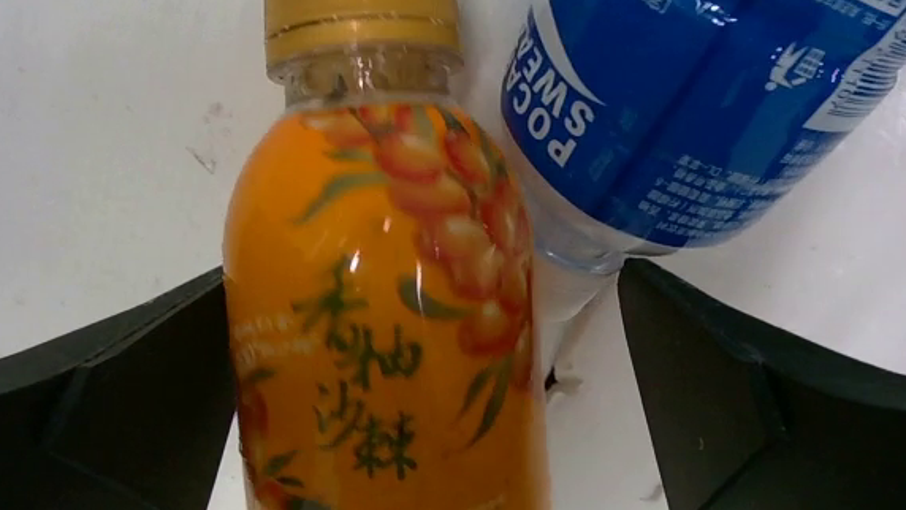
- If this picture were rotated 180 degrees, would the blue-label bottle at column 724, row 24 end up to the left or right of the short orange bottle at column 384, row 341?
A: right
B: left
- B
- A crop window starts centred on the image; to bring it closer to the blue-label bottle at column 724, row 24, should it slide left or right?
A: right
B: left
- A
- If this photo were flipped upside down, would the blue-label bottle at column 724, row 24 appear below the short orange bottle at column 384, row 341?
A: yes
B: no
- A
